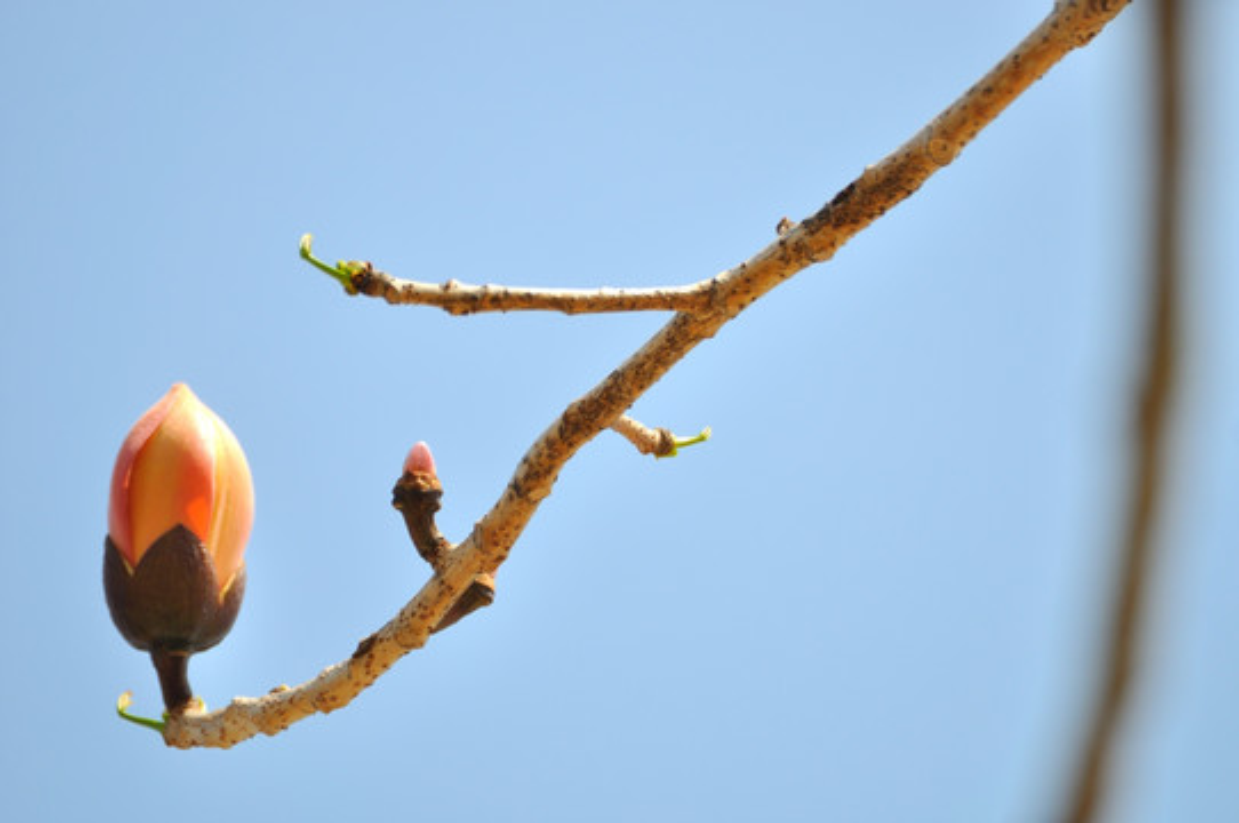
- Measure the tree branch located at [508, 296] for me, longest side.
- Looks like 80mm.
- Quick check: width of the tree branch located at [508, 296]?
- Something like 5mm.
